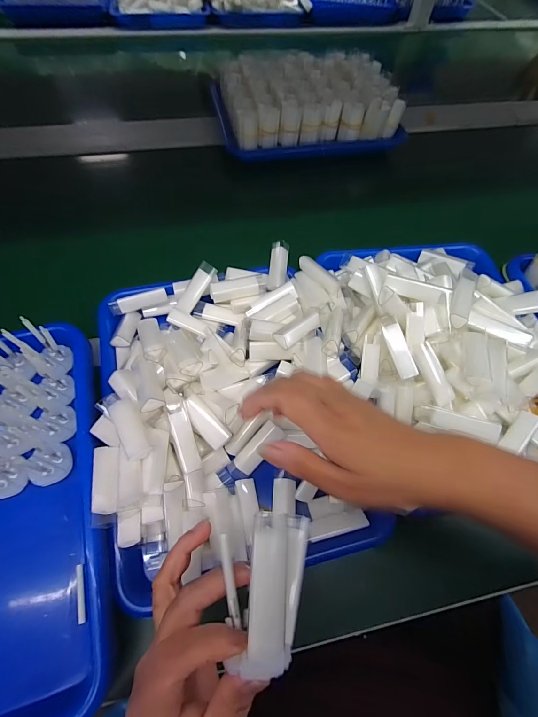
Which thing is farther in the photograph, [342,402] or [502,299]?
[502,299]

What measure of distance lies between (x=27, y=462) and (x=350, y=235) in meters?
0.731

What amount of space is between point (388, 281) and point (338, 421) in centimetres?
19.8

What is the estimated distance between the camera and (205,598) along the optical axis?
18.1 centimetres

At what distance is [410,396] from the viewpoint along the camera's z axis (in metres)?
0.323

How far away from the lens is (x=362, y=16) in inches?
35.52

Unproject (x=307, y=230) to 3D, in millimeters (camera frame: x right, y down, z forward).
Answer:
(87, -289, 765)

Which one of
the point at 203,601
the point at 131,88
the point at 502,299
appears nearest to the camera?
the point at 203,601

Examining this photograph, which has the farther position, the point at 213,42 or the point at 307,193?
the point at 213,42

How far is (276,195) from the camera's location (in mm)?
723

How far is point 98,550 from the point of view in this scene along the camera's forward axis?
254mm

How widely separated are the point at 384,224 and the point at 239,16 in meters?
0.662

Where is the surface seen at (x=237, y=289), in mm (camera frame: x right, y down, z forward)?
(-37, -79, 384)

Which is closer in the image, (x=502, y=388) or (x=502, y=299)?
(x=502, y=388)

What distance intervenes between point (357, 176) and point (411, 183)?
144 millimetres

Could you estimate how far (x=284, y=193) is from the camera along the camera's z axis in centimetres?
72.2

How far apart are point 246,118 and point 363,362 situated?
0.447 meters

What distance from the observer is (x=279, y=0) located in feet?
2.835

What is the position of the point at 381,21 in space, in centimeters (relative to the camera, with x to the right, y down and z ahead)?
(30.2, -90.3, 92.5)

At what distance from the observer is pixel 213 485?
303 mm

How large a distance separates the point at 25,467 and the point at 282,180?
67.8 centimetres

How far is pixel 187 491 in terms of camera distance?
279mm

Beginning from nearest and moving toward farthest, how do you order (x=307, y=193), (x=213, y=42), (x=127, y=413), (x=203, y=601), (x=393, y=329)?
(x=203, y=601), (x=127, y=413), (x=393, y=329), (x=307, y=193), (x=213, y=42)
